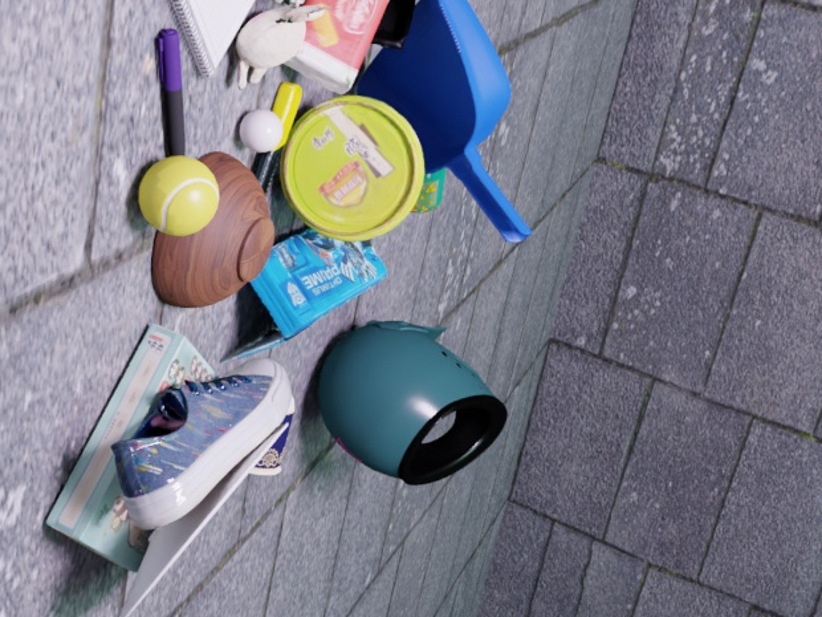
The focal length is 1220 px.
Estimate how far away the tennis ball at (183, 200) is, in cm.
99.0
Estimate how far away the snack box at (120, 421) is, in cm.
109.8
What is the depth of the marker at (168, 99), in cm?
98.8
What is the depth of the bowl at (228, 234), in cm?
109.8
